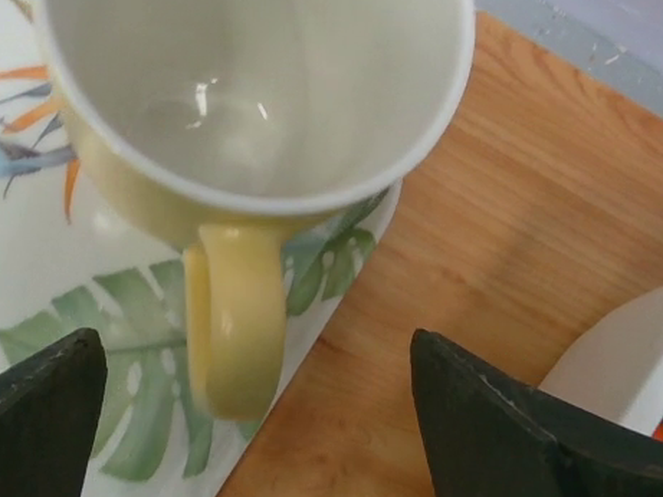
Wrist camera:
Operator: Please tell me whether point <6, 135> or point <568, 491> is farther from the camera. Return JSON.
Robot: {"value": "point <6, 135>"}
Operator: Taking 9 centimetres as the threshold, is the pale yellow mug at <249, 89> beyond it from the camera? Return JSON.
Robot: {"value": true}
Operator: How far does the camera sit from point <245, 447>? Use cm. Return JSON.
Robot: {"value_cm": 19.5}
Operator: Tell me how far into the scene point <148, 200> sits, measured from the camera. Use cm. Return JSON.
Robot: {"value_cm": 10.8}
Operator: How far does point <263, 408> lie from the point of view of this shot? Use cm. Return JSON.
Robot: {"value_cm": 11.7}
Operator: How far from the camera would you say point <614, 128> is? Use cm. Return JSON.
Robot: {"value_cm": 26.2}
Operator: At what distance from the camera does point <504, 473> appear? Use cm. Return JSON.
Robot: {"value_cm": 9.4}
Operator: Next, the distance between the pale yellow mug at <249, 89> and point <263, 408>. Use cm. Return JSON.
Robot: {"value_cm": 11.4}
